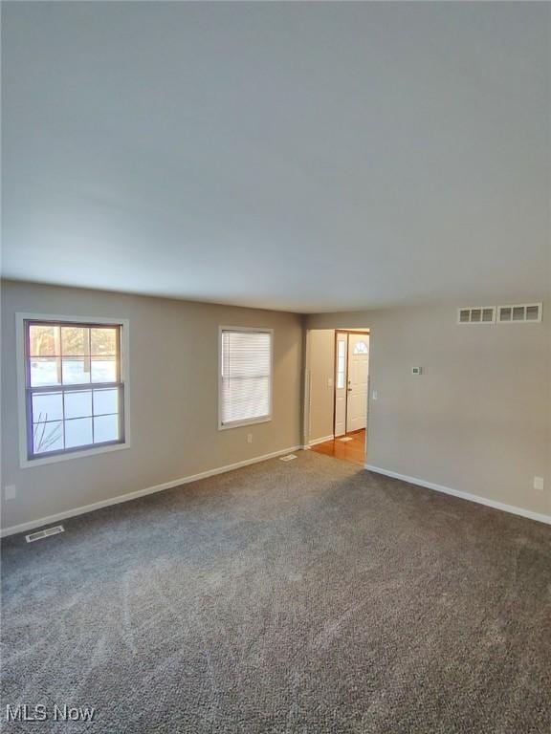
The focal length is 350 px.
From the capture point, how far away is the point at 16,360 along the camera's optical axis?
3369 millimetres

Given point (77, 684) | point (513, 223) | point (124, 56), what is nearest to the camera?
point (124, 56)

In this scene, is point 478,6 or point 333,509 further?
point 333,509

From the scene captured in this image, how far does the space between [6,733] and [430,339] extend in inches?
197

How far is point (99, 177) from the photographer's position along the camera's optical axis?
1.23 m

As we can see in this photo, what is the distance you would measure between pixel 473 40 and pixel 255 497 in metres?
4.42

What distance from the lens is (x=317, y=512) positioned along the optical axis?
4.04m

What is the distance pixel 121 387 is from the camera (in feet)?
13.6

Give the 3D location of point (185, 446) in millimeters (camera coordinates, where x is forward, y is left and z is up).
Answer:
(4750, 1223, -1080)

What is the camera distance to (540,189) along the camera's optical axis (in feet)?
4.20

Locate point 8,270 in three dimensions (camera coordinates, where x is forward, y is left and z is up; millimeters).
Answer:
(2857, 2175, 782)

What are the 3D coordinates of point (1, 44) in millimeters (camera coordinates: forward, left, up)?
(667, 520, 613)

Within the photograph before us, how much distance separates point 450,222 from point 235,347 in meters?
3.93

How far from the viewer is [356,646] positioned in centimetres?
222

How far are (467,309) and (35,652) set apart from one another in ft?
16.6

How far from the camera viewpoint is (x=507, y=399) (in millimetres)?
4070

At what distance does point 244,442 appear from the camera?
5.50 metres

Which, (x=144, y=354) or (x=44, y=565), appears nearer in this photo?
(x=44, y=565)

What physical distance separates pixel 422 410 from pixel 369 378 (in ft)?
3.00

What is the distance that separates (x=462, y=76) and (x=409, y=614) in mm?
3009

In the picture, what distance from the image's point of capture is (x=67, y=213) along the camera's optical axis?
61.7 inches

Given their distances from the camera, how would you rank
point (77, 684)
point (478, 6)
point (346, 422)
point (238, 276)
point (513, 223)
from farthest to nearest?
point (346, 422) → point (238, 276) → point (77, 684) → point (513, 223) → point (478, 6)

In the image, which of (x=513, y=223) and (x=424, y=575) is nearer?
(x=513, y=223)
